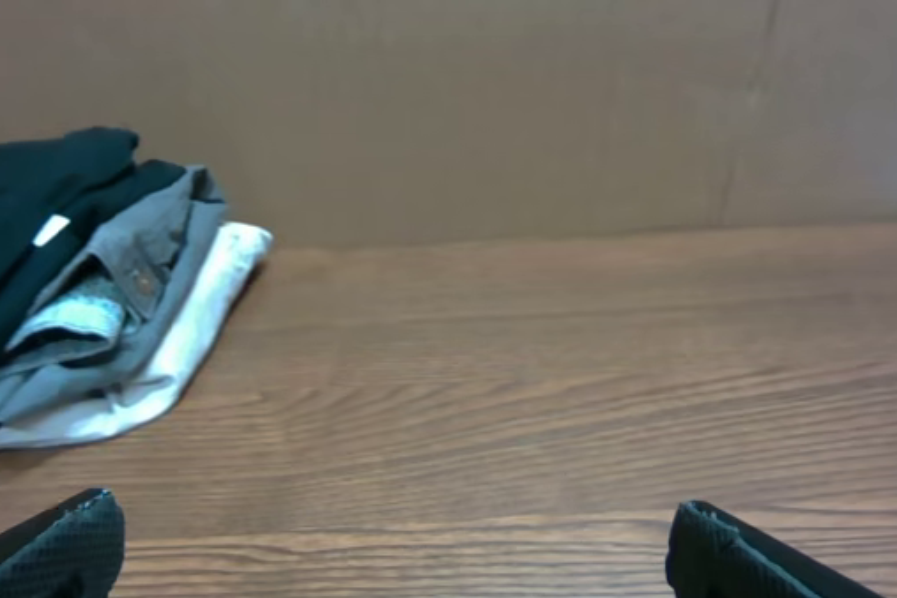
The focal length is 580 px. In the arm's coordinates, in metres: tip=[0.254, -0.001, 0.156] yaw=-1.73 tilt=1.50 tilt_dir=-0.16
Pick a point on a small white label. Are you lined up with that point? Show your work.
Small white label: pixel (57, 222)
Going straight down, the gripper lands: below the image
Offset right in the image ~ -0.221 m
Offset up in the image ~ 0.283 m
Image right, in the arm's axes = (cos(yaw), sin(yaw)) = (cos(-1.73), sin(-1.73)) = (-0.159, -0.987)
Image up, in the arm's axes = (-sin(yaw), cos(yaw)) = (0.987, -0.159)
Move = offset right * image right + offset up * image up = -0.221 * (-0.159, -0.987) + 0.283 * (0.987, -0.159) = (0.314, 0.173) m
Goal = tip + move = (0.254, -0.001) + (0.314, 0.173) = (0.568, 0.172) m
Distance to move = sqrt(0.314**2 + 0.173**2) = 0.359 m
Lined up (within 0.02 m)? 0.359 >= 0.02, so no
